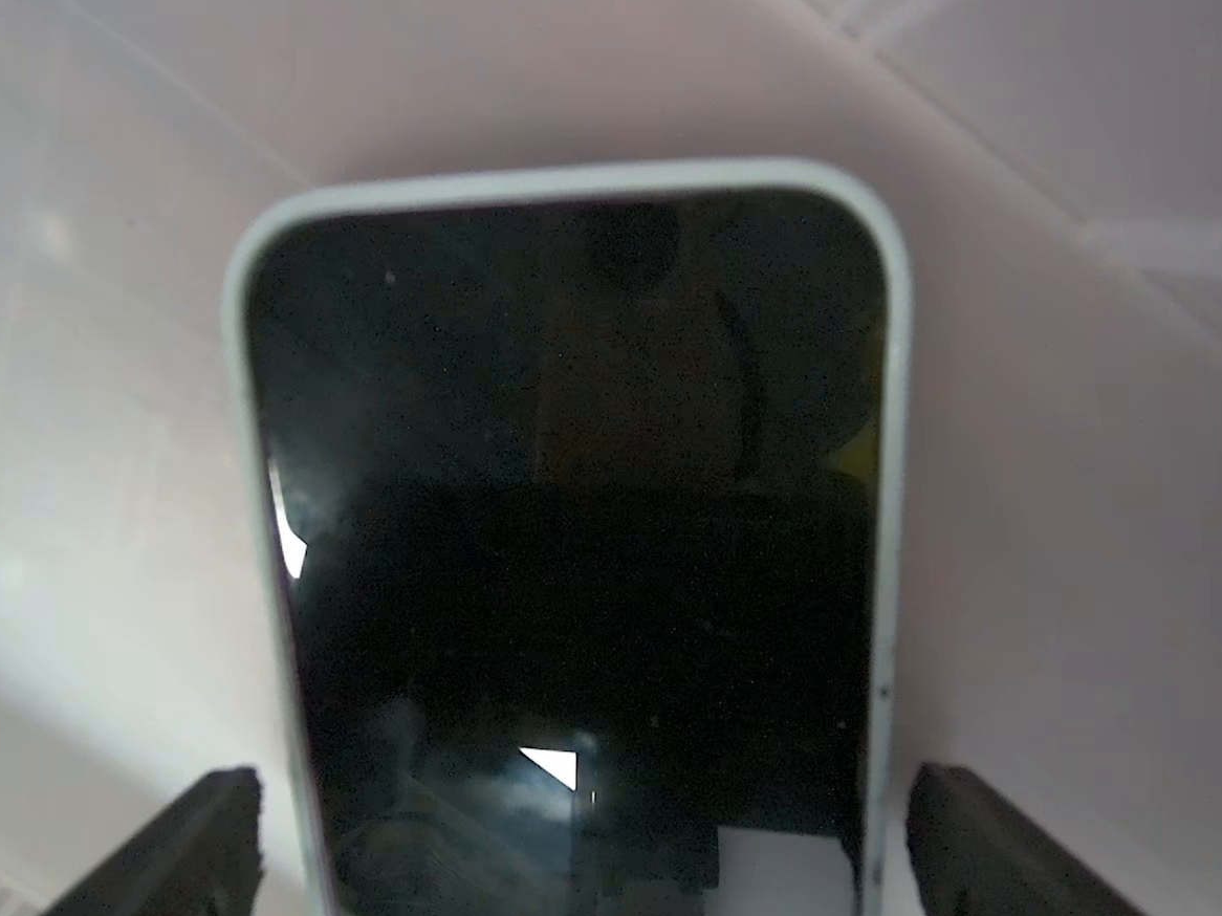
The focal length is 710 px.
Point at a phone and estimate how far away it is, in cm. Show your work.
Position in the image: (570, 379)
Opposite edges: (273, 598), (895, 598)
Size in the image = 895 − 273 = 622 px
Physical size ≈ 7.9 cm
Depth = focal length × physical size ÷ size in the image = 710 × 7.9 ÷ 622 = 9.0 cm
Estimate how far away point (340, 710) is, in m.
0.095
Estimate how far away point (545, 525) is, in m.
0.088
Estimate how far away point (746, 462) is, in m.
0.084
